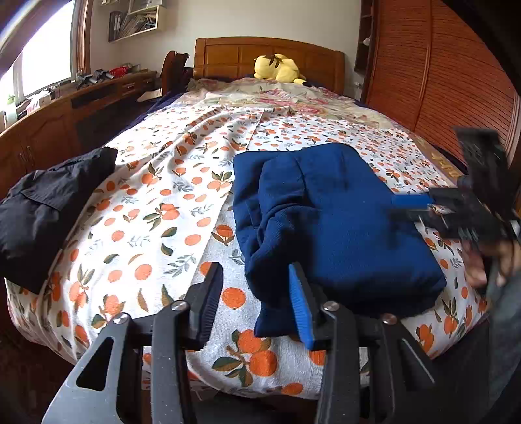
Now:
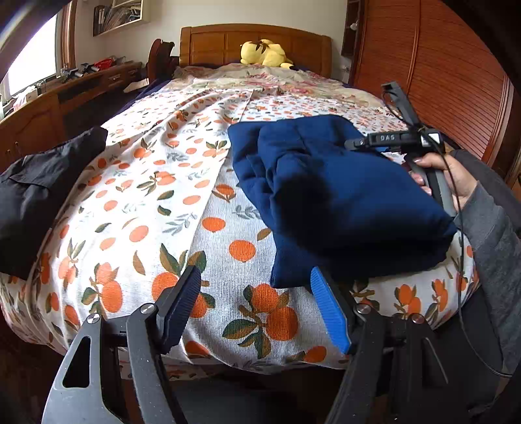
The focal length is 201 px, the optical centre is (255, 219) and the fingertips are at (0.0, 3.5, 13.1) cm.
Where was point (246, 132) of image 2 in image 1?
[250, 167]
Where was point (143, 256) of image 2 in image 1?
[146, 295]
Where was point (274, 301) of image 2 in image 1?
[257, 344]
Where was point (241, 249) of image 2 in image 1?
[233, 297]
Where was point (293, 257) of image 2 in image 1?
[276, 311]
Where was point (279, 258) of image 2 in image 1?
[262, 313]
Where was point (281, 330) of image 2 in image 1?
[262, 368]
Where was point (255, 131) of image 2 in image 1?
[259, 166]
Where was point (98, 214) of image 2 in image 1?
[106, 244]
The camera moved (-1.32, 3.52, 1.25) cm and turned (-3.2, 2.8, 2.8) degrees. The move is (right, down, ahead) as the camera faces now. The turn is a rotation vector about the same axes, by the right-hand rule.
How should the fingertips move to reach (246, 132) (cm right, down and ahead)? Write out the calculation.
Same point in image 1: (250, 167)
Lens distortion: too large to triangulate
Estimated depth ≈ 28.0 cm
Right of the camera ≈ -1.2 cm
Down from the camera ≈ -12.8 cm
Offset = (right, down, depth) − fingertips = (-1.2, -12.8, 28.0) − (0.0, 3.5, 13.1) = (-1.2, -16.3, 14.9) cm
Is that point where the fingertips would close? no
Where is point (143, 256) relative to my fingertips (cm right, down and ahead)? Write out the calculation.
Same point in image 1: (146, 295)
Lens distortion: too large to triangulate
Estimated depth ≈ 14.1 cm
Right of the camera ≈ -8.9 cm
Down from the camera ≈ 3.0 cm
Offset = (right, down, depth) − fingertips = (-8.9, 3.0, 14.1) − (0.0, 3.5, 13.1) = (-8.9, -0.5, 1.0) cm
Is that point where the fingertips would close? no
